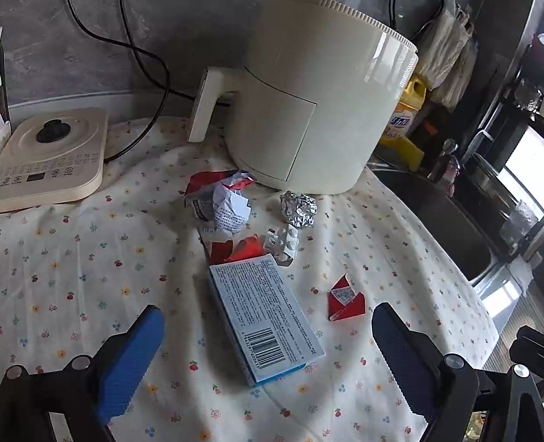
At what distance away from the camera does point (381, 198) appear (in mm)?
413

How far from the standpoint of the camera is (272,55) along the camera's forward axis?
26.3 cm

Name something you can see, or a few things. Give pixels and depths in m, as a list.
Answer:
- blue box [265, 320]: 0.198 m
- induction cooker [47, 161]: 0.238 m
- foil ball [299, 210]: 0.307 m
- red folded wrapper [345, 301]: 0.260 m
- red scrap [241, 250]: 0.232 m
- white pill blister [283, 241]: 0.268 m

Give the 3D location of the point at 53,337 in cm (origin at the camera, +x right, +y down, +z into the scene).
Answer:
(-17.1, 8.9, 14.5)

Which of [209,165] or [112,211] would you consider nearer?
[112,211]

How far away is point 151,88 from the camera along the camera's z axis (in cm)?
39.3

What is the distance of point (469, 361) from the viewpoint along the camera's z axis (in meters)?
0.24

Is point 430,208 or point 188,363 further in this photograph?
point 430,208

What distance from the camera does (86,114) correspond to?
0.33m

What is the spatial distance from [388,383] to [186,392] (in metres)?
0.18

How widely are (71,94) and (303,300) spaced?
0.47 meters

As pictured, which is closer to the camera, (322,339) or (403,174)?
(322,339)

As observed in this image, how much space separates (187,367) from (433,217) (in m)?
0.69

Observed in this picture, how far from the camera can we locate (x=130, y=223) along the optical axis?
0.25 metres

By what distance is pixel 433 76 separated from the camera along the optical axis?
20.32 inches

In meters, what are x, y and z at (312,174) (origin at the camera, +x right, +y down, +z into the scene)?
(0.053, -0.060, 0.347)

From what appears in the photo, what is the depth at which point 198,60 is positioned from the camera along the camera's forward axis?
397mm

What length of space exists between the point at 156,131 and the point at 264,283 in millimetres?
293
